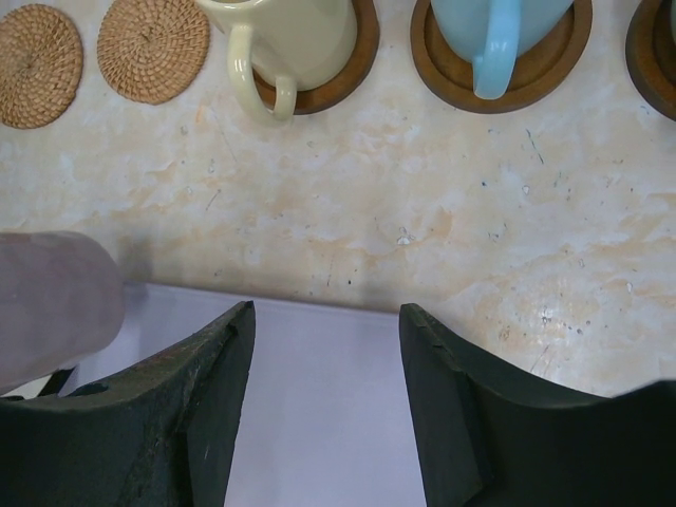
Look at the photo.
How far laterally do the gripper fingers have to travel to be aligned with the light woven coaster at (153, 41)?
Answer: 14.0 cm to the left.
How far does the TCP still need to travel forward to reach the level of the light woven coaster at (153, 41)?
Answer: Around 25.6 cm.
